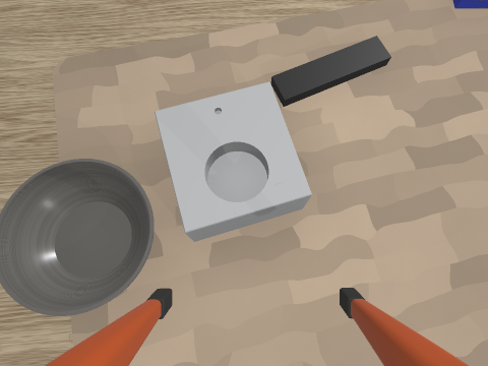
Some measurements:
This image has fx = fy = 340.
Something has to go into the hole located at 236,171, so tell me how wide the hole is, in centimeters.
3.8

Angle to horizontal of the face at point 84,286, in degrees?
41

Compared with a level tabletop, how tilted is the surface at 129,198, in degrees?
47

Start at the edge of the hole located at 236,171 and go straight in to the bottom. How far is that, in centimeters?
1.5

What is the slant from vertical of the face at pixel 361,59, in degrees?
90

